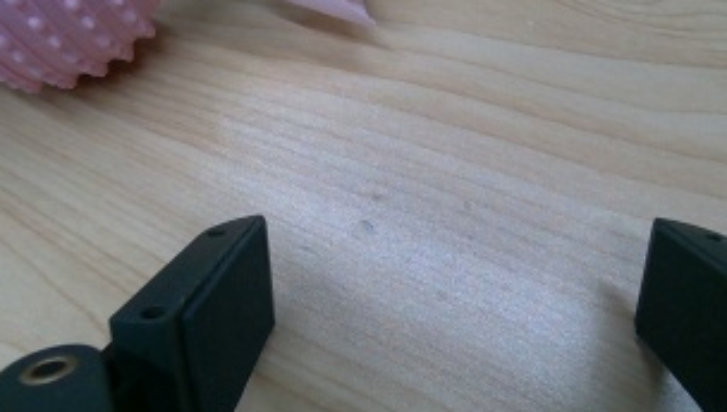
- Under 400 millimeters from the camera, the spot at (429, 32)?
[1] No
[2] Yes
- [2]
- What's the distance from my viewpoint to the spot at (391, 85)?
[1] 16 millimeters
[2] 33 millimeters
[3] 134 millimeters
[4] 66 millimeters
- [3]
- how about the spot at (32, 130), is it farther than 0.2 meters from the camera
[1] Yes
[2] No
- [2]
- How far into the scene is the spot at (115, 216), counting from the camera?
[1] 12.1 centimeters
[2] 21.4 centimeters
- [1]
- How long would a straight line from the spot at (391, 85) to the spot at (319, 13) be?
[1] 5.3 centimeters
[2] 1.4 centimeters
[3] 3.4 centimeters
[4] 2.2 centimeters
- [3]
